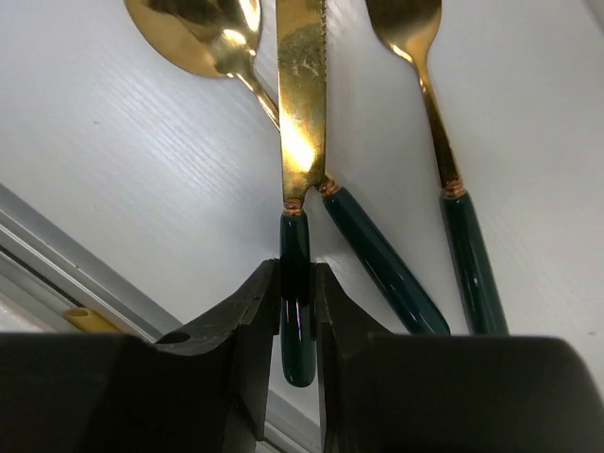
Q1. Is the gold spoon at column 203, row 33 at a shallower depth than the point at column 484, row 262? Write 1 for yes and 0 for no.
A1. 1

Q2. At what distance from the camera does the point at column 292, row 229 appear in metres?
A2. 0.137 meters

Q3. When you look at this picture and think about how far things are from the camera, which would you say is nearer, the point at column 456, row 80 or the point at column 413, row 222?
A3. the point at column 456, row 80

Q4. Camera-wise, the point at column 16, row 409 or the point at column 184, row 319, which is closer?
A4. the point at column 16, row 409

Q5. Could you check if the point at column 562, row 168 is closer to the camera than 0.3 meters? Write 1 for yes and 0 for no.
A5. 1

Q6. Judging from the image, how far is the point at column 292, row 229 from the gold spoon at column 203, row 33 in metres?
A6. 0.073 meters

